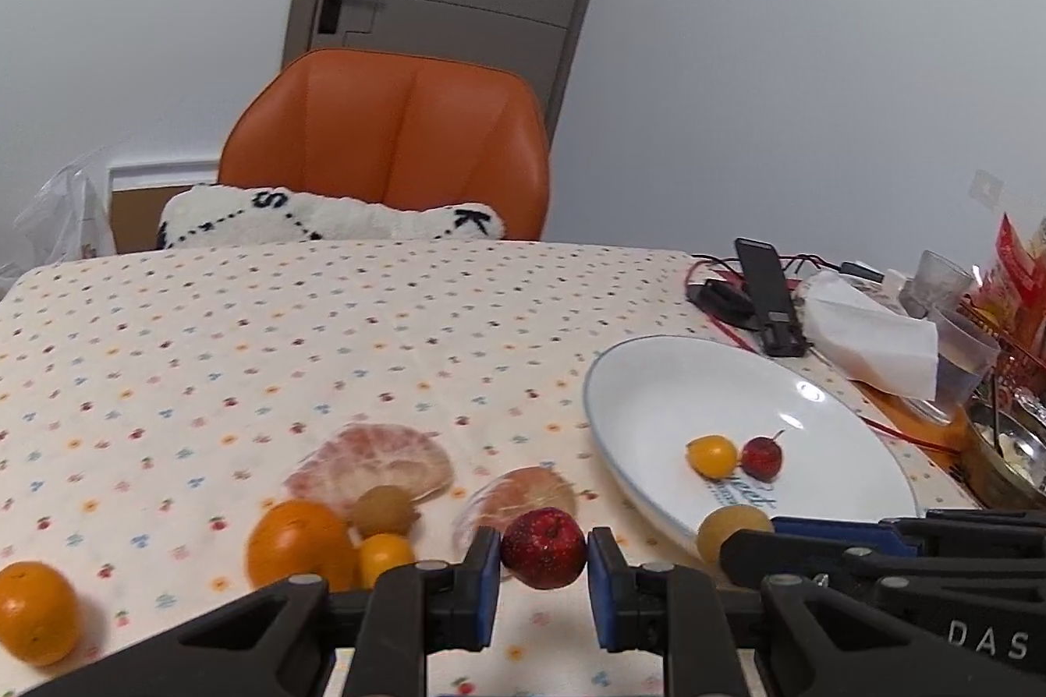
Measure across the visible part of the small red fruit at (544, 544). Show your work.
True size ≈ 2.1 cm
Edges: (544, 508), (544, 589)
Size in pixels = 589 - 508 = 81 px
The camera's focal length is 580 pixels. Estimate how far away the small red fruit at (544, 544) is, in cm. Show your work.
Distance from the camera = focal length · true size / size in pixels = 580 · 2.1 / 81 = 15.0 cm
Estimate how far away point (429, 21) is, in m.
1.360
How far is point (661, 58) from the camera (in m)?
1.289
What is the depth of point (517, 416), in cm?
33.0
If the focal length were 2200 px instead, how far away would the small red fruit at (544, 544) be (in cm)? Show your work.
Distance from the camera = focal length · true size / size in pixels = 2200 · 2.1 / 81 = 57.0 cm
